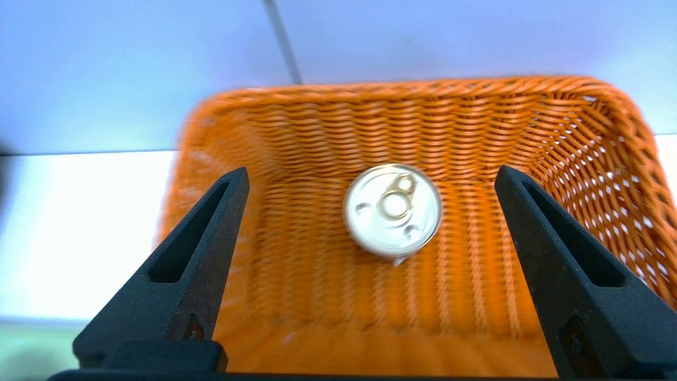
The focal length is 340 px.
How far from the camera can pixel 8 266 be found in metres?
0.32

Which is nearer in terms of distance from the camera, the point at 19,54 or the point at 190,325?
the point at 190,325

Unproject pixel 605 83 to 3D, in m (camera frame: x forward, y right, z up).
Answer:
(0.216, 0.168, 0.069)

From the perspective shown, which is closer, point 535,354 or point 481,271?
point 535,354

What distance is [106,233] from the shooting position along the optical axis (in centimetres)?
32.0

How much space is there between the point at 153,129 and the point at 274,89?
0.14 meters

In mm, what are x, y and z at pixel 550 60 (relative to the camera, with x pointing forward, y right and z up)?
(216, 133, 84)

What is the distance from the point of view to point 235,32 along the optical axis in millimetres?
206

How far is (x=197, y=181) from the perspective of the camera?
23.7 centimetres

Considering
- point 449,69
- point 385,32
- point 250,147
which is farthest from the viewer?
point 250,147

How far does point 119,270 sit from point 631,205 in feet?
1.27

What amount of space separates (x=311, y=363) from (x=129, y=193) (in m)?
0.25

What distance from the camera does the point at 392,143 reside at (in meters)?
0.27

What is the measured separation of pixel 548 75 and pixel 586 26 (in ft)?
0.12

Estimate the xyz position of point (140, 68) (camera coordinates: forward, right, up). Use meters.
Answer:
(0.237, -0.139, 0.086)

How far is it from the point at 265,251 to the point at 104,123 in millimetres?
185

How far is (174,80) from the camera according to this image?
24.6cm

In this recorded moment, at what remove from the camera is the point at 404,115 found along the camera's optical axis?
0.24 m

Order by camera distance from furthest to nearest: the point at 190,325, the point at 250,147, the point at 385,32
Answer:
the point at 250,147
the point at 385,32
the point at 190,325

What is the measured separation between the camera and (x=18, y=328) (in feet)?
0.96

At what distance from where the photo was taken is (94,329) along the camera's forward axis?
0.06 meters

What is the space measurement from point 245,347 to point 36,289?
229 millimetres

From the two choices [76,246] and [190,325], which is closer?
[190,325]
